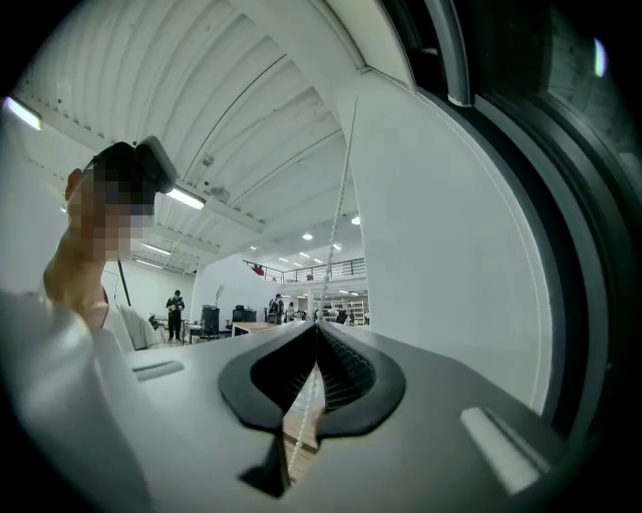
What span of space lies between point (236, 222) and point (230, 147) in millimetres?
1094

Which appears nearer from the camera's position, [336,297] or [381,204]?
[381,204]

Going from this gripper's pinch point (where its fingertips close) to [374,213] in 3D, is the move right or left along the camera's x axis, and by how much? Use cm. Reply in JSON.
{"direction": "right", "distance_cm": 9.0}

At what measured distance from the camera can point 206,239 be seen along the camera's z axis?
2770 millimetres

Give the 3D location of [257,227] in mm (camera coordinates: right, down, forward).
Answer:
(-984, -328, 2212)

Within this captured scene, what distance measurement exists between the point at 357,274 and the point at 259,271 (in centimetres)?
307.0

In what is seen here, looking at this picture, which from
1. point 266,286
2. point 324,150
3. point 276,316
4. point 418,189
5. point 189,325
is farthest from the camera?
point 266,286

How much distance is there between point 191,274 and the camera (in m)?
3.724

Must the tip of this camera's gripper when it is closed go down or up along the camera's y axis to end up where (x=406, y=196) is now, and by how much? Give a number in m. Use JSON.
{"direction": "up", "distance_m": 0.130}

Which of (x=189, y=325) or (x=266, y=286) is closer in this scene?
(x=189, y=325)

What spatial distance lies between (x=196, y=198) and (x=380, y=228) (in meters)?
1.785

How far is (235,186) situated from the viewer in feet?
5.088

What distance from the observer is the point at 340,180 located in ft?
5.055

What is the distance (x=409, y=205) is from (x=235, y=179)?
1.804 m

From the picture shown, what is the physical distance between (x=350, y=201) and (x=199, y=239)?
316.7cm

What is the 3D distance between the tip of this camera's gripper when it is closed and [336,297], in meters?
4.834

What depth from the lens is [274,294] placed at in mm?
4741

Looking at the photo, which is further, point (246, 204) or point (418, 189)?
point (246, 204)

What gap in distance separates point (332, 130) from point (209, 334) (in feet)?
15.353

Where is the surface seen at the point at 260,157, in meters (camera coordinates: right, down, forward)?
(-0.575, -0.865, 1.243)

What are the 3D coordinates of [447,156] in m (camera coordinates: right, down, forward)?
(0.192, -0.140, 0.167)

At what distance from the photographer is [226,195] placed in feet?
4.000

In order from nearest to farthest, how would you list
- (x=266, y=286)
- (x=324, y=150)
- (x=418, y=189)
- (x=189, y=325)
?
(x=418, y=189), (x=324, y=150), (x=189, y=325), (x=266, y=286)

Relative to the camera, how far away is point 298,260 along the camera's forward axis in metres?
4.442

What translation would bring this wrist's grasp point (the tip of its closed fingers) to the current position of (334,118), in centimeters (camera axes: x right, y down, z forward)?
(10.8, -104.7, 82.8)

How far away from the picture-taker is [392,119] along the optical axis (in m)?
0.248

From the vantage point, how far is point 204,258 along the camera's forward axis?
345.5cm
